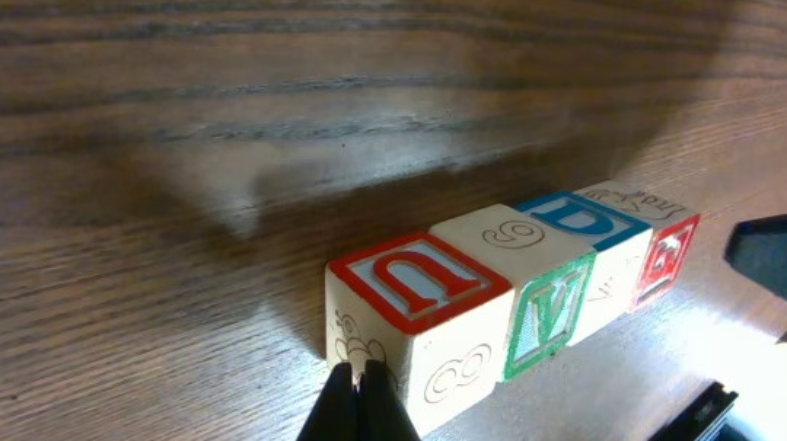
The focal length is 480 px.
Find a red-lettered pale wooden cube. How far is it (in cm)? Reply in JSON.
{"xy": [417, 303], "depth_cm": 9.4}
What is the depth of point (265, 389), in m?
0.111
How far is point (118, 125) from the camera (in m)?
0.071
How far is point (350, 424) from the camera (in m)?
0.071
